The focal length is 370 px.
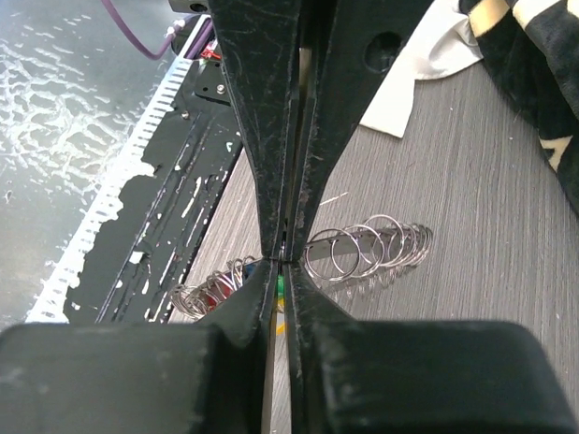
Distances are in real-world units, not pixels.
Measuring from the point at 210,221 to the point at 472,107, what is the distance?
332 mm

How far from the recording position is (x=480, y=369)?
3.2cm

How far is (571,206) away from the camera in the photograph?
0.380 m

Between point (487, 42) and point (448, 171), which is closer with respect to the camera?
point (448, 171)

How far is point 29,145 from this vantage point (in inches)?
16.67

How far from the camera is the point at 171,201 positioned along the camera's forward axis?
0.393 meters

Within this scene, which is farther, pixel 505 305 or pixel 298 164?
pixel 505 305

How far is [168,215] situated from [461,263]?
0.988ft

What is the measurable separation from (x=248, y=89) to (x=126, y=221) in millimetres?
339

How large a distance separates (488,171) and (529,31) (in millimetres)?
136

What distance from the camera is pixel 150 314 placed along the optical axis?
0.347 metres

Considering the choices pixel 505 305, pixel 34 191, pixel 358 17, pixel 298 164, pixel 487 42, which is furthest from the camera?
pixel 487 42

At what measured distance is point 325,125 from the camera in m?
0.096

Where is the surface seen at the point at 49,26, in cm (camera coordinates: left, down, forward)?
(33.3, -26.4, 50.2)

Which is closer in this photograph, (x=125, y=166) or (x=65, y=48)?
(x=125, y=166)

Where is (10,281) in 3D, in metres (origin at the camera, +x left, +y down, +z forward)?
(0.278, 0.064, 0.360)

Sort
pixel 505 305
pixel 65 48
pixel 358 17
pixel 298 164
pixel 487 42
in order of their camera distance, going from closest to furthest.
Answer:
pixel 358 17 < pixel 298 164 < pixel 505 305 < pixel 487 42 < pixel 65 48

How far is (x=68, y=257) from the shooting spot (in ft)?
1.208

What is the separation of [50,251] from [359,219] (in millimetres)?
319

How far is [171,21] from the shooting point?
0.502 m

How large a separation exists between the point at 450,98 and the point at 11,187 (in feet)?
1.691

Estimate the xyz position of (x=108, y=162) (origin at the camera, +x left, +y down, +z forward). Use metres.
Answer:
(0.204, -0.062, 0.412)

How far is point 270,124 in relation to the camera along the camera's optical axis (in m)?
0.095
